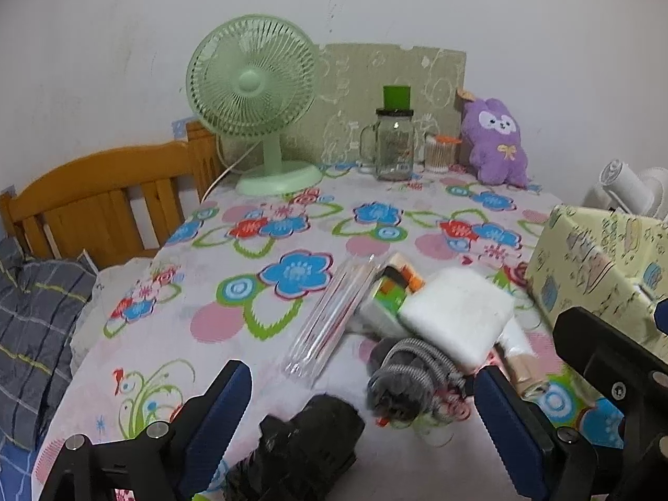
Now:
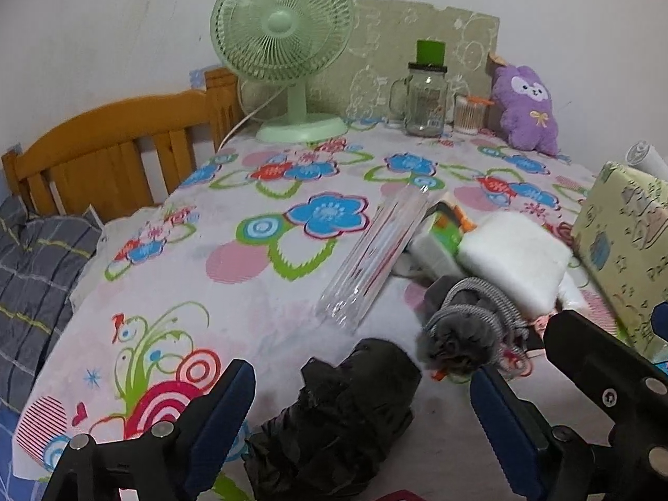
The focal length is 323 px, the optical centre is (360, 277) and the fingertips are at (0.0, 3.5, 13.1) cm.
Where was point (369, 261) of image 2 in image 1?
[320, 327]
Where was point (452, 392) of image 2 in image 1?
[393, 436]
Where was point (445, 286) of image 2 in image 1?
[387, 347]
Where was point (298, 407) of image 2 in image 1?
[259, 451]
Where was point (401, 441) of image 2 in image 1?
[345, 477]
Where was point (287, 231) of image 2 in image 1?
[260, 292]
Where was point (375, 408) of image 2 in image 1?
[317, 453]
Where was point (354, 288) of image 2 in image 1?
[308, 352]
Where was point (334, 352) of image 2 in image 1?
[295, 403]
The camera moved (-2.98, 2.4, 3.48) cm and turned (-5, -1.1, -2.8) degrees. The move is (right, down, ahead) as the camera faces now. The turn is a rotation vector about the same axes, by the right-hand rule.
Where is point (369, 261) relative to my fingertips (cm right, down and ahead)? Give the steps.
In image 1: (320, 327)
Lens distortion: small
Without the rotation = (320, 327) rotated by (5, 1.1, 2.8) degrees = (325, 297)
Parallax in x = 325 − 369 = -44 px
Pixels from centre = 325 − 360 = -35 px
Depth = (focal length × move right − pixels from centre × move ahead) ÷ parallax = (323 × (-2.98) − (-35) × 3.48) ÷ (-44) = (-962.54 − (-121.8)) ÷ (-44) = -840.74 ÷ (-44) = 19.1 cm
Right of the camera = (x − centre x) × depth ÷ focal length = (369 − 360) × 19.1 ÷ 323 = 0.5 cm
Down from the camera = (y − centre y) × depth ÷ focal length = (261 − 277) × 19.1 ÷ 323 = -0.9 cm
From the fingertips = (right, down, depth) − fingertips = (0.5, -0.9, 19.1) − (0.0, 3.5, 13.1) = (0.5, -4.4, 6.0) cm
Would closing now pinch that exact spot? no
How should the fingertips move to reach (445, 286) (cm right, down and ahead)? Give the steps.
In image 1: (387, 347)
Lens distortion: small
Without the rotation = (387, 347) rotated by (5, 1.1, 2.8) degrees = (390, 319)
Parallax in x = 390 − 445 = -55 px
Pixels from centre = 390 − 360 = 30 px
Depth = (focal length × move right − pixels from centre × move ahead) ÷ parallax = (323 × (-2.98) − 30 × 3.48) ÷ (-55) = (-962.54 − 104.4) ÷ (-55) = -1066.94 ÷ (-55) = 19.4 cm
Right of the camera ≈ 5.3 cm
Down from the camera ≈ 0.6 cm
From the fingertips = (right, down, depth) − fingertips = (5.3, 0.6, 19.4) − (0.0, 3.5, 13.1) = (5.3, -2.9, 6.3) cm
Would closing now pinch that exact spot? no
